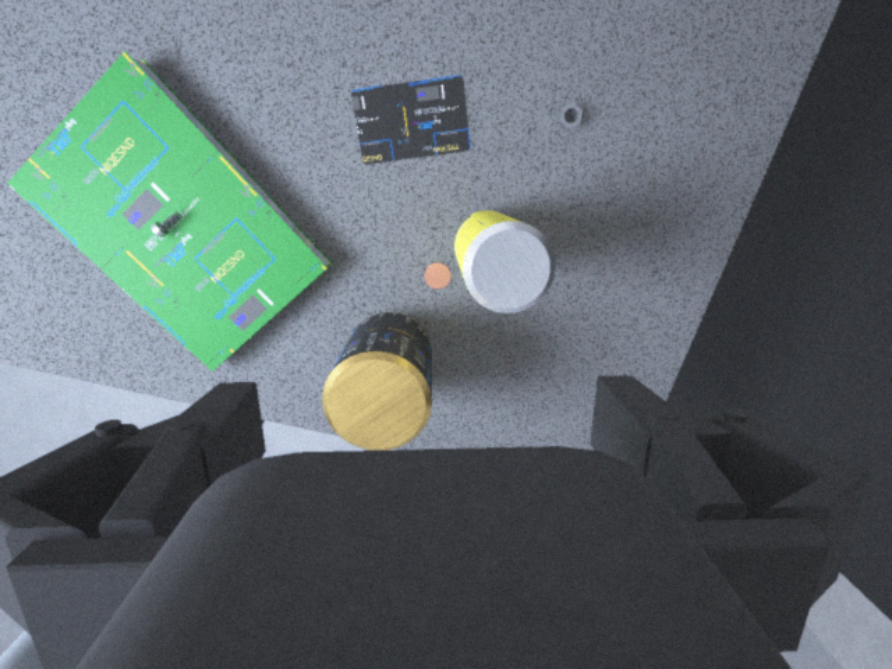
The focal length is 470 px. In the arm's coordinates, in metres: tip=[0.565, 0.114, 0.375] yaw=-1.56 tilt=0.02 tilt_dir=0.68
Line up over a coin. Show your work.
Coin: pixel (438, 275)
Where the gripper would land: (431, 261)
Error right in the image ≈ 0.005 m
Error up in the image ≈ -0.012 m
Image right, in the arm's axes = (cos(yaw), sin(yaw)) = (cos(-1.56), sin(-1.56)) = (0.011, -1.000)
Image up, in the arm's axes = (-sin(yaw), cos(yaw)) = (1.000, 0.011)
Move = error right · image right + error up · image up = 0.005 · (0.011, -1.000) + (-0.012) · (1.000, 0.011) = (-0.012, -0.005) m
Goal = tip + move = (0.565, 0.114) + (-0.012, -0.005) = (0.553, 0.109) m
Distance to move = √((-0.012)² + (-0.005)²) = 0.013 m
Lined up before the move (within 0.02 m)? 0.013 < 0.02, so yes
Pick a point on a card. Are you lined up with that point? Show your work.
Card: pixel (411, 119)
Where the gripper would land: (431, 261)
Error right in the image ≈ -0.014 m
Error up in the image ≈ 0.109 m
Image right, in the arm's axes = (cos(yaw), sin(yaw)) = (cos(-1.56), sin(-1.56)) = (0.011, -1.000)
Image up, in the arm's axes = (-sin(yaw), cos(yaw)) = (1.000, 0.011)
Move = error right · image right + error up · image up = -0.014 · (0.011, -1.000) + 0.109 · (1.000, 0.011) = (0.109, 0.015) m
Goal = tip + move = (0.565, 0.114) + (0.109, 0.015) = (0.674, 0.129) m
Distance to move = √(0.109² + 0.015²) = 0.110 m
Lined up (within 0.02 m)? 0.110 ≥ 0.02, so no
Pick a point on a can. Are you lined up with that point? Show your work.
Can: pixel (503, 261)
Where the gripper would land: (431, 261)
Error right in the image ≈ 0.041 m
Error up in the image ≈ 0.020 m
Image right, in the arm's axes = (cos(yaw), sin(yaw)) = (cos(-1.56), sin(-1.56)) = (0.011, -1.000)
Image up, in the arm's axes = (-sin(yaw), cos(yaw)) = (1.000, 0.011)
Move = error right · image right + error up · image up = 0.041 · (0.011, -1.000) + 0.020 · (1.000, 0.011) = (0.020, -0.041) m
Goal = tip + move = (0.565, 0.114) + (0.020, -0.041) = (0.585, 0.073) m
Distance to move = √(0.020² + (-0.041)²) = 0.046 m
Lined up (within 0.02 m)? 0.046 ≥ 0.02, so no
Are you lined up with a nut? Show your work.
Nut: pixel (574, 110)
Where the gripper would land: (431, 261)
Error right in the image ≈ 0.111 m
Error up in the image ≈ 0.115 m
Image right, in the arm's axes = (cos(yaw), sin(yaw)) = (cos(-1.56), sin(-1.56)) = (0.011, -1.000)
Image up, in the arm's axes = (-sin(yaw), cos(yaw)) = (1.000, 0.011)
Move = error right · image right + error up · image up = 0.111 · (0.011, -1.000) + 0.115 · (1.000, 0.011) = (0.116, -0.110) m
Goal = tip + move = (0.565, 0.114) + (0.116, -0.110) = (0.681, 0.004) m
Distance to move = √(0.116² + (-0.110)²) = 0.160 m
Lined up (within 0.02 m)? 0.160 ≥ 0.02, so no
